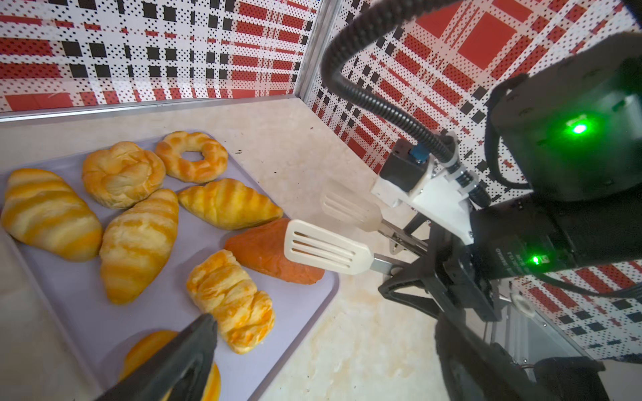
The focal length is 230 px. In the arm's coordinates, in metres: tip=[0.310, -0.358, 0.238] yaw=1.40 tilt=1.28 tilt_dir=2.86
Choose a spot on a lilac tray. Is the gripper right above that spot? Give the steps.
Lilac tray: at (101, 327)
Where the gripper would land: (248, 400)
Gap right in the image ≈ -0.156 m
Gap up in the image ≈ 0.047 m
Image right, in the arm's axes = (cos(yaw), sin(yaw)) = (cos(1.40), sin(1.40)) = (0.170, 0.985)
Image up, in the arm's axes = (-sin(yaw), cos(yaw)) = (-0.985, 0.170)
Move = gap right × image right + gap up × image up = -0.156 × (0.170, 0.985) + 0.047 × (-0.985, 0.170) = (-0.073, -0.146) m
New position = tip + move = (0.310, -0.358) + (-0.073, -0.146) = (0.237, -0.504) m
Distance to move = √((-0.073)² + (-0.146)²) = 0.163 m
Lined up (within 0.02 m)? 0.163 ≥ 0.02, so no
